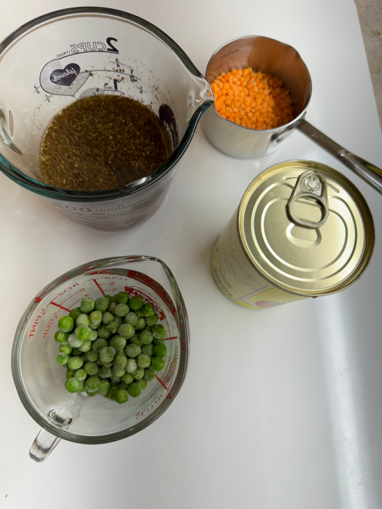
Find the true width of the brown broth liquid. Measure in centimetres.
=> 9.0cm
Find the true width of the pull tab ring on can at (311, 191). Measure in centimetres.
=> 2.1cm
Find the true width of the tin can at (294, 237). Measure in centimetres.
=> 8.1cm
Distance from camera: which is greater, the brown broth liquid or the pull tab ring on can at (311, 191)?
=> The brown broth liquid
